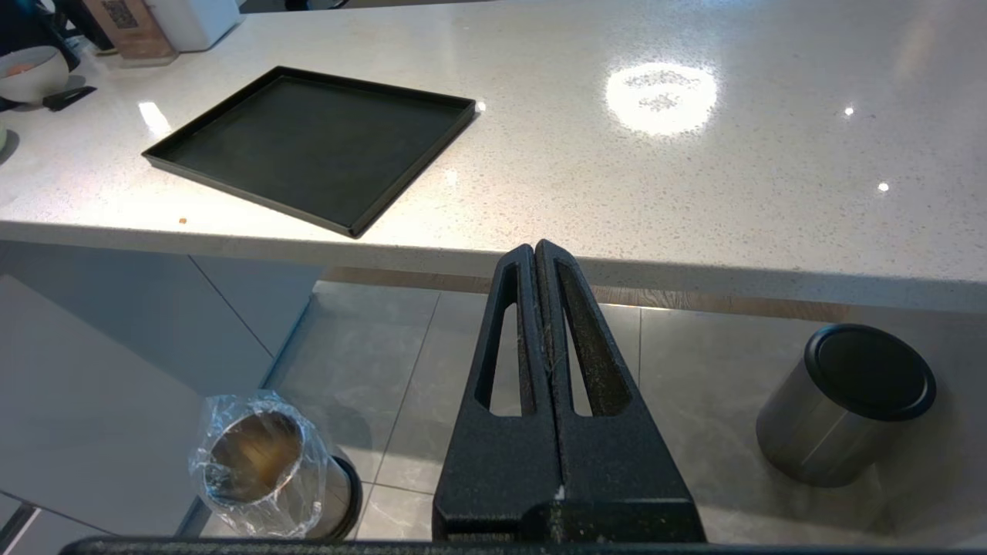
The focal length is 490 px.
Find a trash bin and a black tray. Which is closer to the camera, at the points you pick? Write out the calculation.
Trash bin: pixel (858, 388), depth ≈ 82.7 cm
Black tray: pixel (313, 145), depth ≈ 57.1 cm
Depths: 57.1 < 82.7
Answer: black tray
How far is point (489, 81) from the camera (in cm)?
62.9
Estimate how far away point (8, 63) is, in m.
0.736
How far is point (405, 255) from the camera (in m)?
0.457
